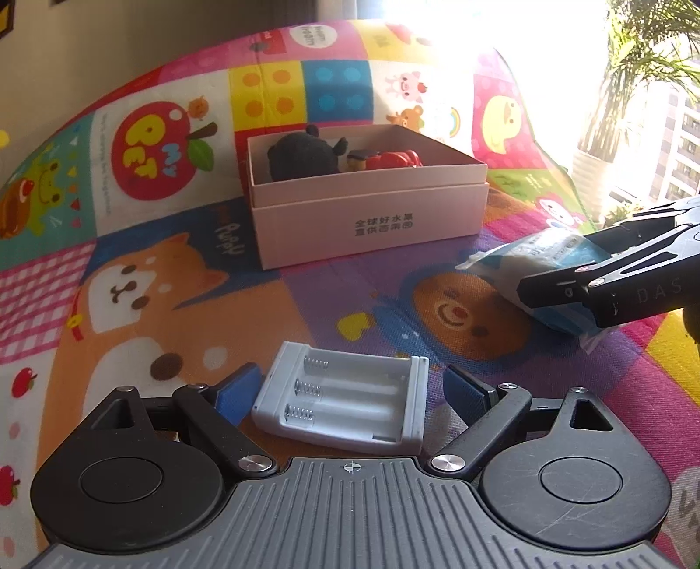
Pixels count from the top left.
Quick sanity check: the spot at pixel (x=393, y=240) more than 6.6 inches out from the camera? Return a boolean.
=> True
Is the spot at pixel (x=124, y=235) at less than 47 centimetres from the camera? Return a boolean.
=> True
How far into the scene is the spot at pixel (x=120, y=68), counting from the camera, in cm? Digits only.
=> 73.6
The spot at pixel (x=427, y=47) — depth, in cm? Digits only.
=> 42.1
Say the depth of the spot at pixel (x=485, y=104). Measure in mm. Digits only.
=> 492
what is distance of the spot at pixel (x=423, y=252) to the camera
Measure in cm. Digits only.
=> 26.5
